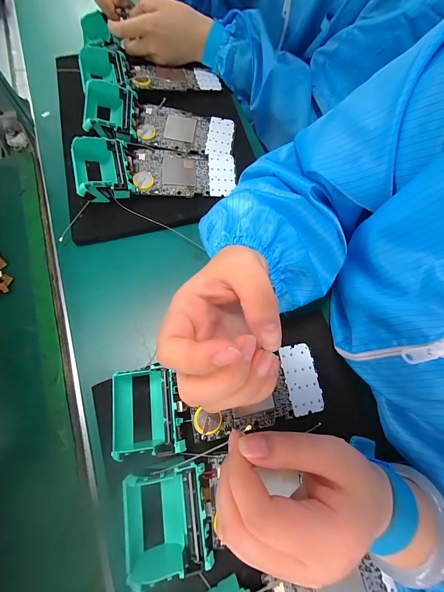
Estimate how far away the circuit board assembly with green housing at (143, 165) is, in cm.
32.9
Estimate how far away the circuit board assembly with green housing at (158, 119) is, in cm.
34.8
